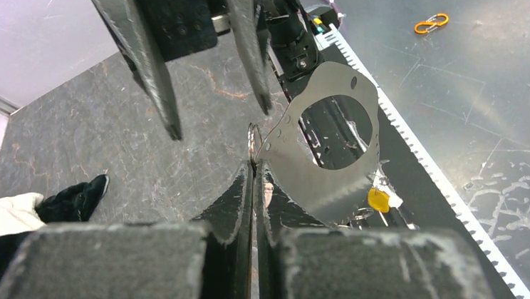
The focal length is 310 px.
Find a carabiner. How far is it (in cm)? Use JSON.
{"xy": [433, 23], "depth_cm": 47.7}
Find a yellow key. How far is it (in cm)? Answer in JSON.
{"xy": [377, 195], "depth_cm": 38.3}
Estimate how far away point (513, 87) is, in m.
0.39
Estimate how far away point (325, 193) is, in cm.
18.9
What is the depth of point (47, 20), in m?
0.72
